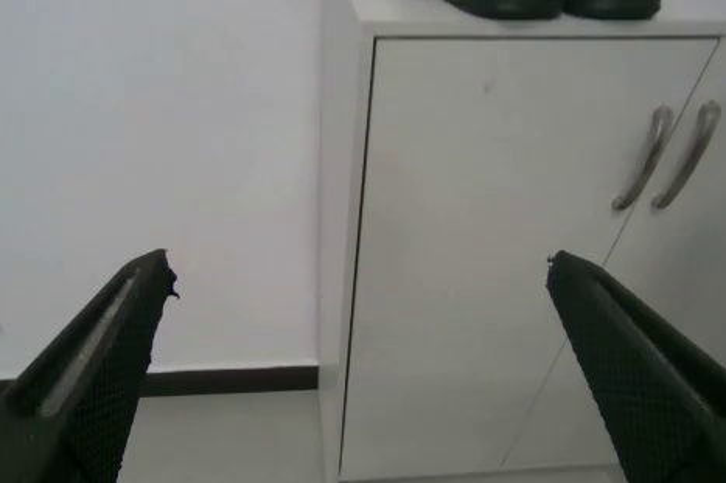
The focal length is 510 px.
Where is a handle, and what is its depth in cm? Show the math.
Location: (708, 115)
Edges: (661, 209), (716, 103)
Size in the image = √((716 − 661)² + (209 − 103)²) = 119 px
Physical size ≈ 10.1 cm
Distance from the camera = focal length × physical size ÷ size in the image = 510 × 10.1 ÷ 119 = 43.3 cm
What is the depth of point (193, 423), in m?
1.017
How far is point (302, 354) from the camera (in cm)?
102.6
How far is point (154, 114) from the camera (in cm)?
68.6
